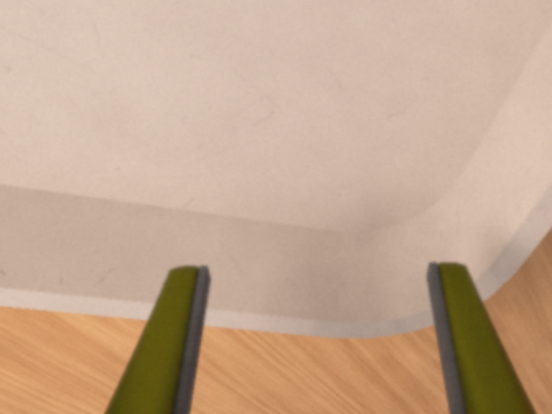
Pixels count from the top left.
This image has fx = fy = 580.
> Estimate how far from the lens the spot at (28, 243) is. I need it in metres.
About 0.151 metres from the camera.
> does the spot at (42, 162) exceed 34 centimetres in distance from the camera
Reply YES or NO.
NO
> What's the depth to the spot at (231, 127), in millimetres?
I'd estimate 146 millimetres.
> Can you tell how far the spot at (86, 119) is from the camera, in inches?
It's about 5.7 inches away.
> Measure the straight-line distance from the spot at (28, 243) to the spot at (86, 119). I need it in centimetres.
Somewhere around 3.4 centimetres.
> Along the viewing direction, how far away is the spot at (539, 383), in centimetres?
I'd say 25.5 centimetres.
